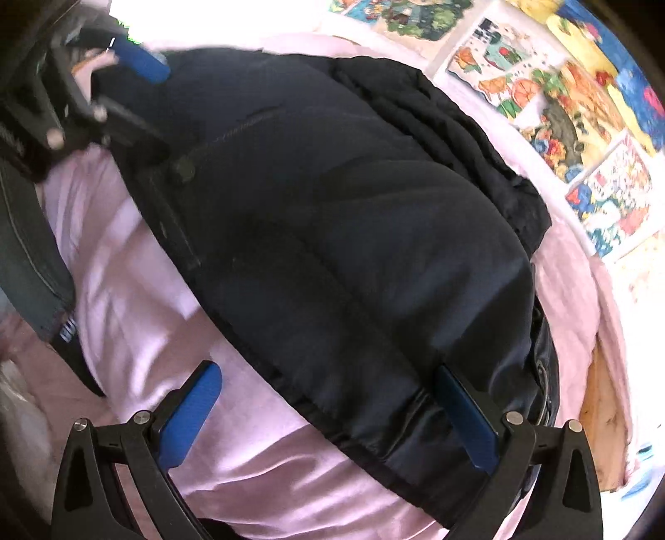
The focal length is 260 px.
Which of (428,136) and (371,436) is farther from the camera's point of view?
(428,136)

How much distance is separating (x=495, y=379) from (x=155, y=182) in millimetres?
190

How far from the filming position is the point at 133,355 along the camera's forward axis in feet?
0.315

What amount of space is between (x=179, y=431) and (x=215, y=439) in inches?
1.75

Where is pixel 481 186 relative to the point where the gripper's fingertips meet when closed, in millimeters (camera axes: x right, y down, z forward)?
(206, -175, 153)

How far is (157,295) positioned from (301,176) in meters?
0.092

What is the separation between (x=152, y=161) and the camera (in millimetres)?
87

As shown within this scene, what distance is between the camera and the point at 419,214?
0.371ft

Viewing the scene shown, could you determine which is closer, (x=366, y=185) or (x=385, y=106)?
(x=366, y=185)

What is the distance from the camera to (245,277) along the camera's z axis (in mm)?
98

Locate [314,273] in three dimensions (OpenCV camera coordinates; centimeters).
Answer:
(-0.6, -0.6, 10.2)

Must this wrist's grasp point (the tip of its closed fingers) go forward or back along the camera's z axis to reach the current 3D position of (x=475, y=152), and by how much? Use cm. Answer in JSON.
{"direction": "forward", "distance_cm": 14.9}

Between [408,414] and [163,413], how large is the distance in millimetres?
98

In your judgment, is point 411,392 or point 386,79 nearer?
point 411,392

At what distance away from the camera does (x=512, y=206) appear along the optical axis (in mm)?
288

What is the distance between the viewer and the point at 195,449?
0.321 feet

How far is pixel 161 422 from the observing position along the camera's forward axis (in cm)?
6.1

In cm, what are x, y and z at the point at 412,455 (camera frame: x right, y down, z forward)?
(3.9, 7.9, 9.6)

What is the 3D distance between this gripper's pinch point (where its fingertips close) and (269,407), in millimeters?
41

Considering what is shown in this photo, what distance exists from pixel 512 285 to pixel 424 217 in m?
0.067

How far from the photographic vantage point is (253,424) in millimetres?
109

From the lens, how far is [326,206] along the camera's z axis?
10.7cm

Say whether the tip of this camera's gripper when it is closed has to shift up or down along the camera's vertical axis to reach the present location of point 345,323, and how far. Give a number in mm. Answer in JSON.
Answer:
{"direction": "up", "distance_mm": 22}

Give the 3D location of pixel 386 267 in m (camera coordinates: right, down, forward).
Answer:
(0.024, -0.009, 0.106)

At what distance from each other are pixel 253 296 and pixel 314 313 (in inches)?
1.00
